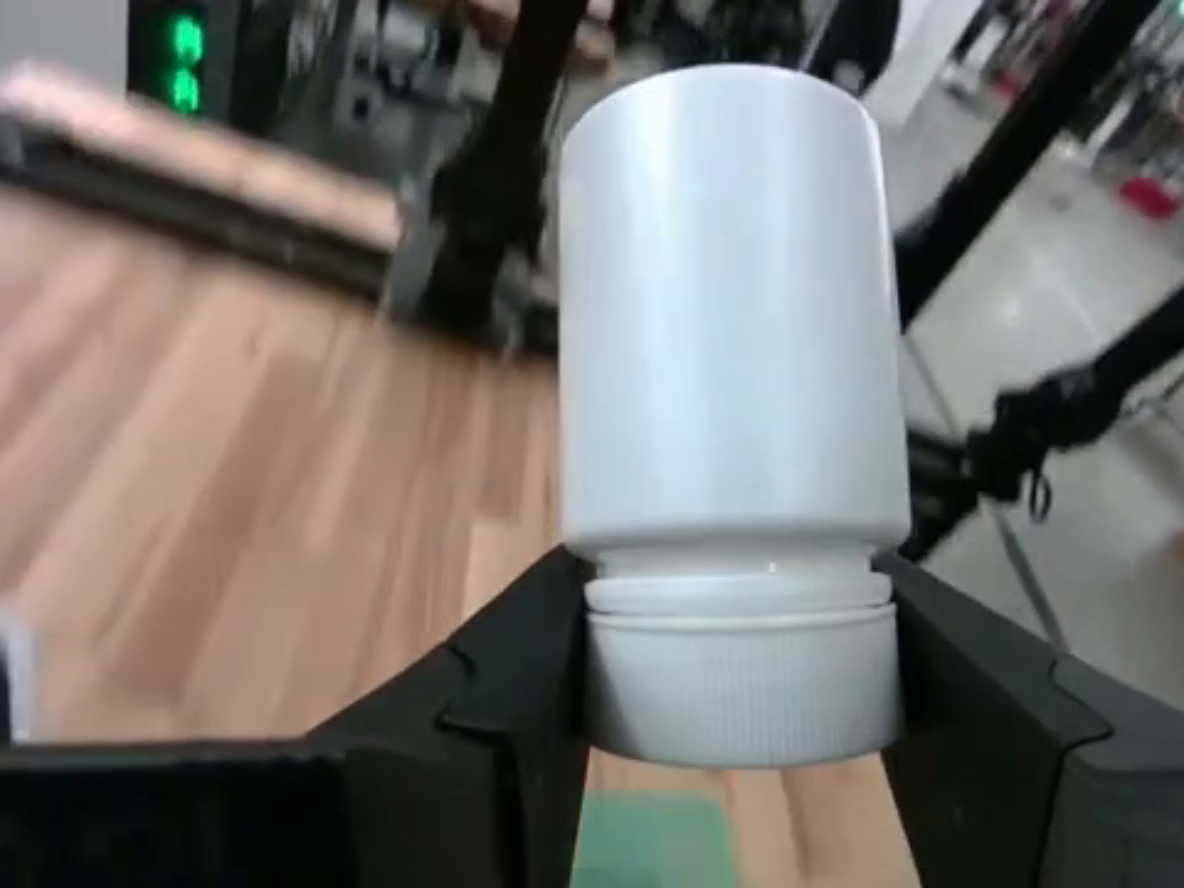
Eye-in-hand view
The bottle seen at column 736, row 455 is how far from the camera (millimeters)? 86 millimeters
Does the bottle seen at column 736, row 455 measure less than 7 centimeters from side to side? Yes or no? Yes
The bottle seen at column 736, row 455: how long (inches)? 3.0 inches
